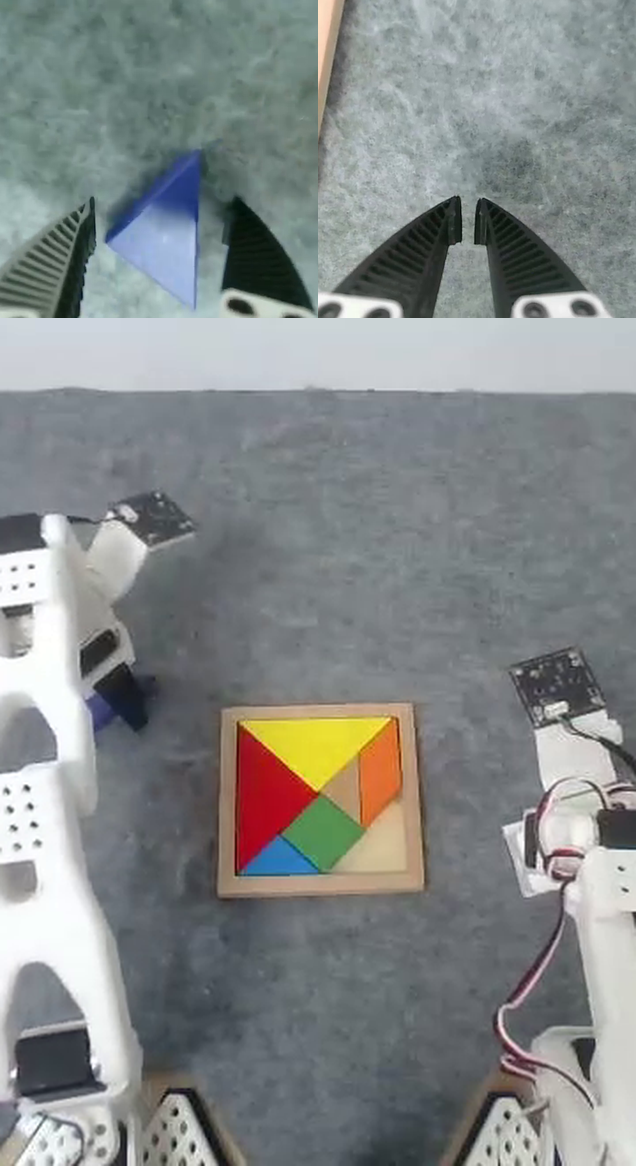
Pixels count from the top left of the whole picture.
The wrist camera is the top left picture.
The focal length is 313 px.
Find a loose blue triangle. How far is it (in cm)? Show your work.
Location: (164, 236)
Edges: (112, 226), (197, 229)
Apparent size = √((197 − 112)² + (229 − 226)²) = 85 px
Real size ≈ 3.5 cm
Depth = focal length × real size ÷ apparent size = 313 × 3.5 ÷ 85 = 12.9 cm
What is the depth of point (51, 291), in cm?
8.3
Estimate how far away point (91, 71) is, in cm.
10.9
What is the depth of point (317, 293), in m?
0.14
